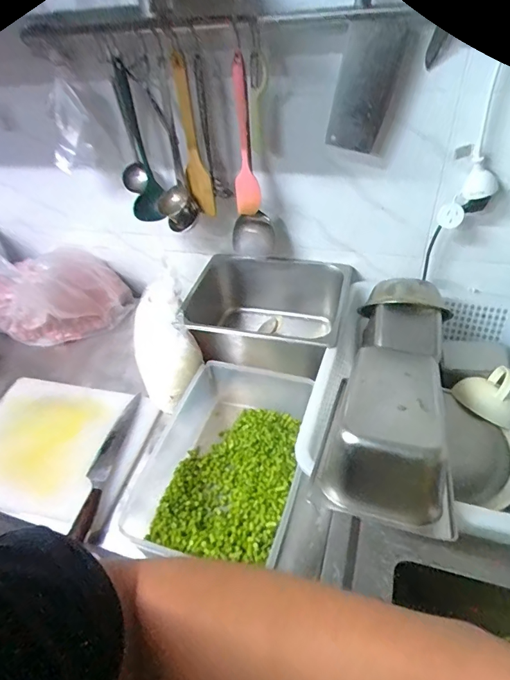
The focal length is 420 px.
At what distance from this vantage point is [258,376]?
842 millimetres

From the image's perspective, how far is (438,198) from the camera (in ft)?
2.613

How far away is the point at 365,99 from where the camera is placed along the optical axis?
0.694 m

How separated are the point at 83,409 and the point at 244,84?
26.96 inches

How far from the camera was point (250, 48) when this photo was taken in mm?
679

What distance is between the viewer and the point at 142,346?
0.927 m

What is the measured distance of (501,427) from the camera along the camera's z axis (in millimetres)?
715

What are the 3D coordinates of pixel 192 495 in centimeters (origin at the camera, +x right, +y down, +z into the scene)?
(-10.5, 26.1, 70.7)

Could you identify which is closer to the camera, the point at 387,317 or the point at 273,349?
the point at 387,317

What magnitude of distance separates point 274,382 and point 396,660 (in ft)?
2.049

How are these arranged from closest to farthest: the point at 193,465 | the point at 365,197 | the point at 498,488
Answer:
the point at 498,488 < the point at 193,465 < the point at 365,197

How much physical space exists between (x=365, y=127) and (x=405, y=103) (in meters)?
0.070

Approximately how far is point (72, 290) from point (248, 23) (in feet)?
2.252

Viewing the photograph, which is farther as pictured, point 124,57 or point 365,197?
point 365,197

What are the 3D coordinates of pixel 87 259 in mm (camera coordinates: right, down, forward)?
(-410, -197, 1027)

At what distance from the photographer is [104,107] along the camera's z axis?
83.3 cm

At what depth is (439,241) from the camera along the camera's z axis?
83.9 centimetres

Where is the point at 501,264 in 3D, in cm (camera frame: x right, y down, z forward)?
(49.9, -15.3, 85.1)

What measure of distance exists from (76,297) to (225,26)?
657 mm

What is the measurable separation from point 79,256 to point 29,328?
217 millimetres

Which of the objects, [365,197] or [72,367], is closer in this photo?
[365,197]

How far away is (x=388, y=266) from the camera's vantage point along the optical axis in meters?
0.940

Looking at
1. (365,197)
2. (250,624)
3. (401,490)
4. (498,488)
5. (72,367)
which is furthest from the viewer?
(72,367)
